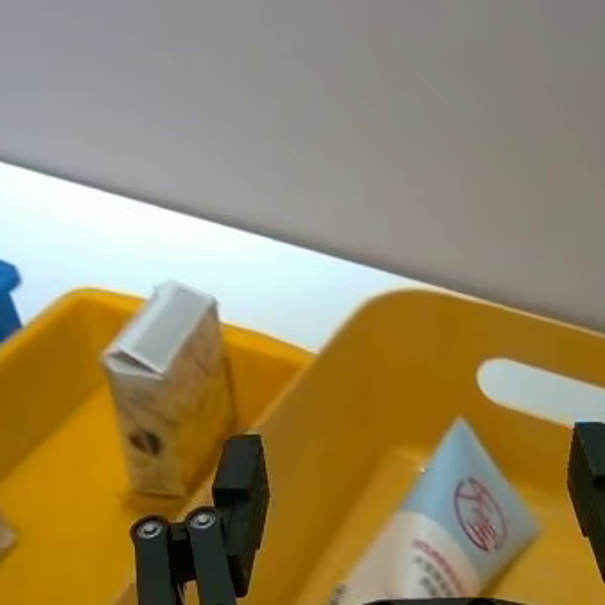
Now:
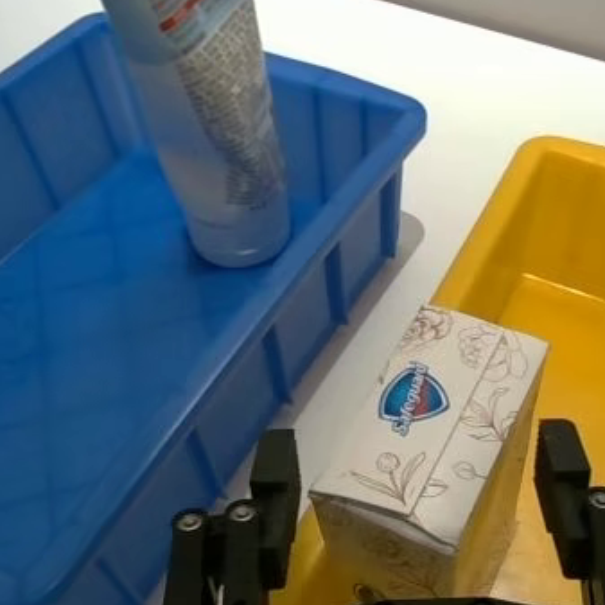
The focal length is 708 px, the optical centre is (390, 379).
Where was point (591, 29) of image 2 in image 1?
[231, 210]
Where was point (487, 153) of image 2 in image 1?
hidden
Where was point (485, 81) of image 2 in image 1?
[147, 248]
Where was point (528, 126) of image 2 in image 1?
[164, 279]
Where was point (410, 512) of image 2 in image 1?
out of view
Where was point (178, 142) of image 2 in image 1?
out of view
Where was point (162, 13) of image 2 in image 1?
out of view
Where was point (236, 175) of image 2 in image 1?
out of view
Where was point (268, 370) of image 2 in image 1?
out of view
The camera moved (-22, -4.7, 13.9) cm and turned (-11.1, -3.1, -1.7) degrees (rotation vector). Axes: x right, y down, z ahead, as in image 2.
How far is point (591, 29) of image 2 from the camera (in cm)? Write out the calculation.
Match in image 1: (231, 210)
Lens distortion: small
Without the rotation = (231, 210) rotated by (11.1, 3.1, 1.7) degrees = (269, 54)
Shift in x = 269 - 591 = -322 px
Pixels from centre = 269 - 390 = -121 px
Depth = (focal length × move right - pixels from centre × move ahead) / shift = (708 × (-22) - (-121) × 13.9) / (-322) = (-15576 - (-1681.9)) / (-322) = -13894.1 / (-322) = 43.1 cm
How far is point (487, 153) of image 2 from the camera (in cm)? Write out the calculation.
Match in image 1: hidden, so can't triangulate
Depth ≈ 38.1 cm
